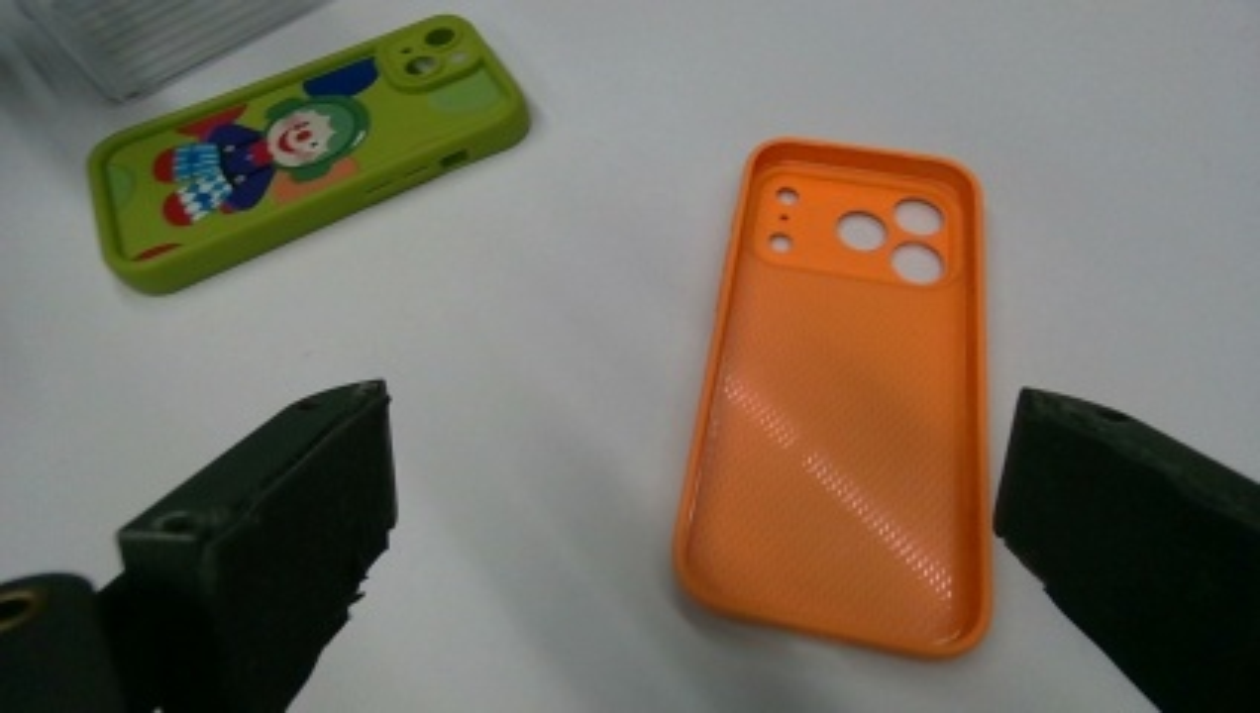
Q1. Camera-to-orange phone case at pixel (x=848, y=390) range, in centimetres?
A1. Maybe 18.5cm.

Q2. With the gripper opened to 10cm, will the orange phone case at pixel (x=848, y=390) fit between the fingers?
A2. Yes.

